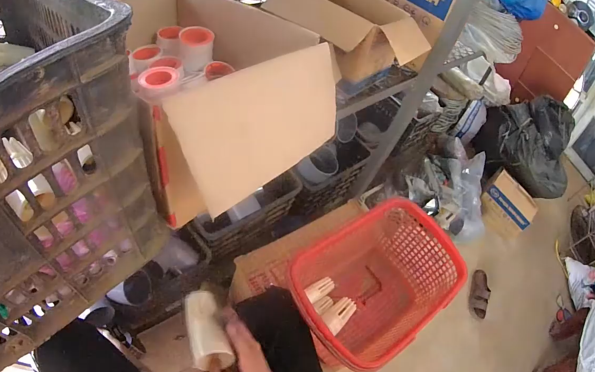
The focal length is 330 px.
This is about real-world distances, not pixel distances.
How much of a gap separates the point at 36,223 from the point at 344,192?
123.5 cm

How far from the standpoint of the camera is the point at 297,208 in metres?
1.140

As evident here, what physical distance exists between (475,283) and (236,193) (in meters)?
1.477

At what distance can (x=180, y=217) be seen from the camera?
14.59 inches

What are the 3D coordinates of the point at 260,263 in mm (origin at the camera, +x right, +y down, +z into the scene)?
(-102, 219, 905)

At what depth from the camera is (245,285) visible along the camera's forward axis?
0.850m

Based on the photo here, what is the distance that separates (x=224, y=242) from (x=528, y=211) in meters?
1.568

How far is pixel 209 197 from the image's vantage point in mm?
279

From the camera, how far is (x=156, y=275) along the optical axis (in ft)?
2.513

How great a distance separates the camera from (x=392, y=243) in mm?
984

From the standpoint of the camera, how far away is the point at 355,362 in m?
0.581

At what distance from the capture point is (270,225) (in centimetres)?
107.9

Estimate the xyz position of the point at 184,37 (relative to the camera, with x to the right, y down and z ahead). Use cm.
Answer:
(-16.6, -22.7, 43.9)

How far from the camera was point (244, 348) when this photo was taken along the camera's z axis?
49.1 cm

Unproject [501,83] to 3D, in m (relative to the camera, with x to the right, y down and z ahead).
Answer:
(1.303, -0.601, 1.680)

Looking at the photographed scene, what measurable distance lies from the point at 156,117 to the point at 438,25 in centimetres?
71.7

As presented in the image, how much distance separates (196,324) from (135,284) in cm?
27.3

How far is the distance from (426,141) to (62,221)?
167.2cm
